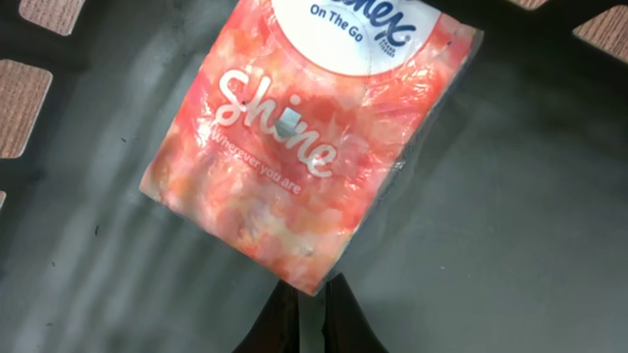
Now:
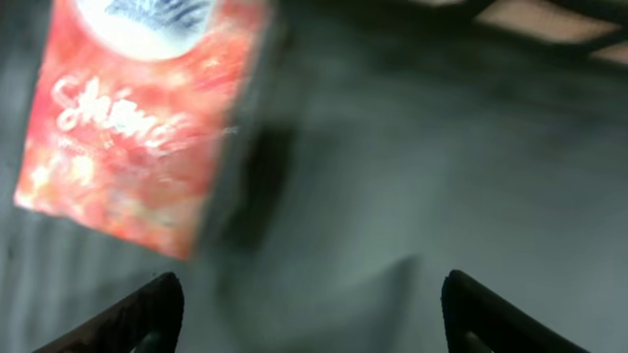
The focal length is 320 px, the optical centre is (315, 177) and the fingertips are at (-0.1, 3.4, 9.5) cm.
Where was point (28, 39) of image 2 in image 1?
[183, 19]
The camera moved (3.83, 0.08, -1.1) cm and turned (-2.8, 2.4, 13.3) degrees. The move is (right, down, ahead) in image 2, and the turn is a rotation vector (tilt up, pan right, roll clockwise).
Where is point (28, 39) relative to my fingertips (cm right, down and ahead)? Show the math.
In image 1: (183, 19)
Lens distortion: small
Corrected for the turn = (183, 19) rotated by (2.8, -2.4, -13.3) degrees = (127, 34)
Shift in x = 127 - 28 = 99 px
Pixels from centre = 127 - 315 = -188 px
Depth = (focal length · move right - pixels from centre · move ahead) / shift = (320 · 3.83 - (-188) · (-1.1)) / 99 = (1225.6 - 206.8) / 99 = 1018.8 / 99 = 10.3 cm
Right of the camera = (x - centre x) · depth / focal length = (28 - 315) · 10.3 / 320 = -9.2 cm
Down from the camera = (y - centre y) · depth / focal length = (39 - 177) · 10.3 / 320 = -4.4 cm
From the fingertips = (right, down, depth) - fingertips = (-9.2, -4.4, 10.3) - (-0.1, 3.4, 9.5) = (-9.1, -7.8, 0.8) cm
Between the fingers? no
